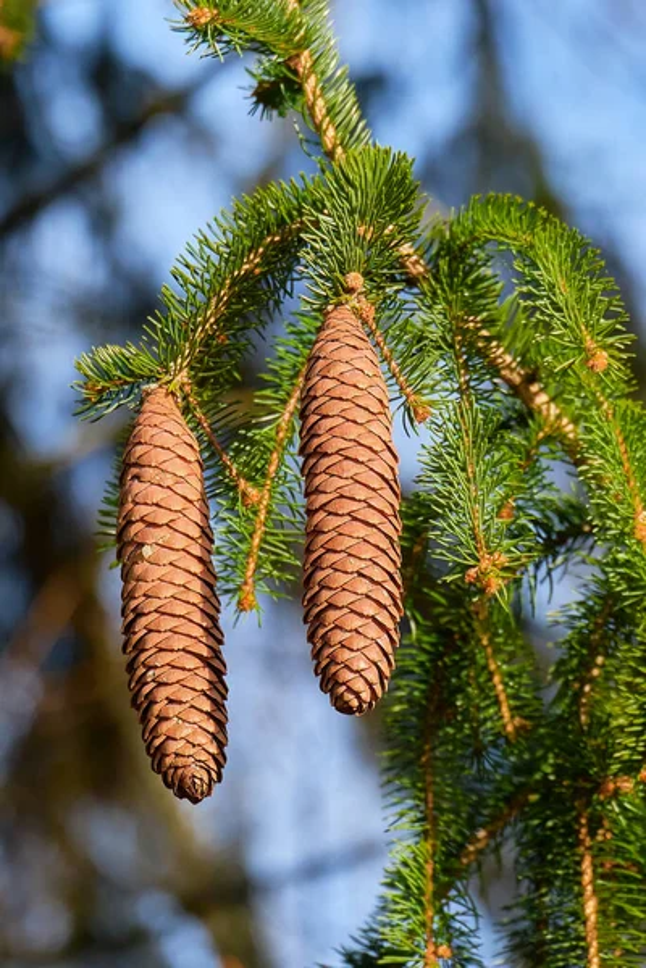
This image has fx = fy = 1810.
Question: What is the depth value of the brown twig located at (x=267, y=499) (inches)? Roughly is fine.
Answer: 24 inches

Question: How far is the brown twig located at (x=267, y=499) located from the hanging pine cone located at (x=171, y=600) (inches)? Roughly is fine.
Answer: 3 inches

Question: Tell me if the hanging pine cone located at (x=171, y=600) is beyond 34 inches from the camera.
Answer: No

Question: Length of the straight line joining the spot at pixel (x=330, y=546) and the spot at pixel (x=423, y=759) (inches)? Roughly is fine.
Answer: 6 inches

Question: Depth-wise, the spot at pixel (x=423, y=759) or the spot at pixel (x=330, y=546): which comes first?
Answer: The spot at pixel (x=330, y=546)

